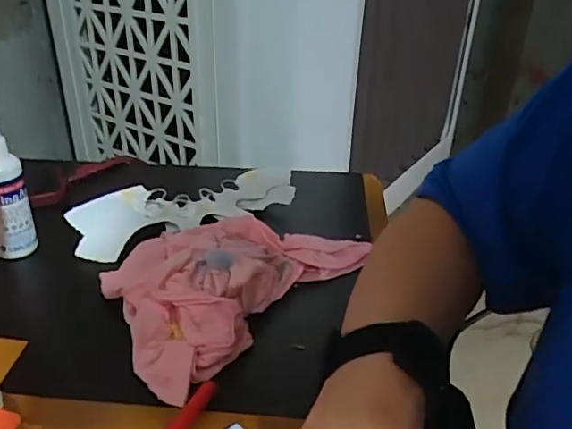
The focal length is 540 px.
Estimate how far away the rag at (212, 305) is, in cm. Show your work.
Endpoints: (162, 402), (369, 242)
Real size ≈ 22.0 cm
Apparent size = √((369 − 162)² + (402 − 242)²) = 262 px
Distance from the camera = focal length × real size ÷ apparent size = 540 × 22.0 ÷ 262 = 45.3 cm
